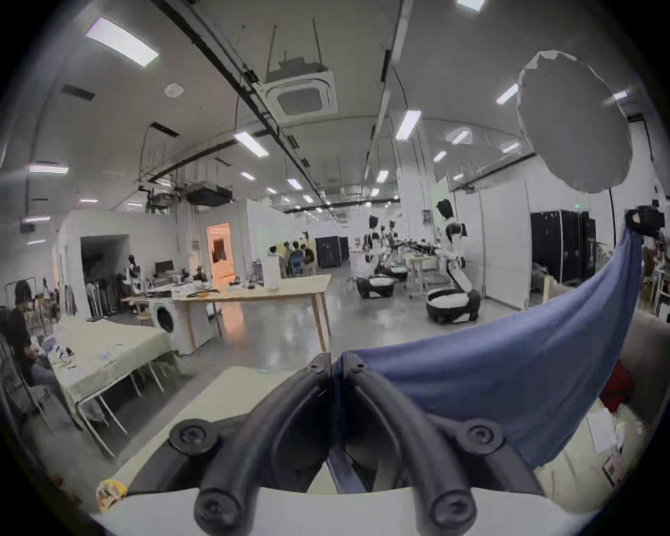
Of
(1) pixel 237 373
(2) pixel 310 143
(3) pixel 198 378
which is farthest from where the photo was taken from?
(2) pixel 310 143

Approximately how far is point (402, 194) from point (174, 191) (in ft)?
25.026

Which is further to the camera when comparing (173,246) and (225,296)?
(173,246)

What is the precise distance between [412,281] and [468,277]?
1438 mm

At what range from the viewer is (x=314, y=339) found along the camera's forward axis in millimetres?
2388

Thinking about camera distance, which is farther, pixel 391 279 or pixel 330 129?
pixel 330 129

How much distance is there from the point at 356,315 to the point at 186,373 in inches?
96.81

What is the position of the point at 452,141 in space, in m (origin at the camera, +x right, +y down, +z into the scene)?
(4.591, -4.966, 5.828)

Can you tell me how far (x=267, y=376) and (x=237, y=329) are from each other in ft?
7.348

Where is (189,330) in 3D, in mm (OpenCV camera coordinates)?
(-1760, 748, 1907)

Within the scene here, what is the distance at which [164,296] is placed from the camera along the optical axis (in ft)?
5.840

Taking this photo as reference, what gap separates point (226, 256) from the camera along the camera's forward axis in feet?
22.383

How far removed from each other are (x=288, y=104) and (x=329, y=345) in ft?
11.050

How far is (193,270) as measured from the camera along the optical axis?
619.0cm

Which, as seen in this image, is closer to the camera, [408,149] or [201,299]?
[201,299]

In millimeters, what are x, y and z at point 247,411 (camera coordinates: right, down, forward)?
(-389, 632, 673)

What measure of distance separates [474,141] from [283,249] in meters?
8.703

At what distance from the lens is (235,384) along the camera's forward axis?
2.844 feet

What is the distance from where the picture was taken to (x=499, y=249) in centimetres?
231.9

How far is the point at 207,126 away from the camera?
399.8cm

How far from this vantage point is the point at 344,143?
6.733 m

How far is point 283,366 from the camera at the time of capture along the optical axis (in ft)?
5.922

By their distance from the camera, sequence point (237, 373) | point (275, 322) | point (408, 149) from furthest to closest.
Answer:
point (408, 149) > point (275, 322) > point (237, 373)
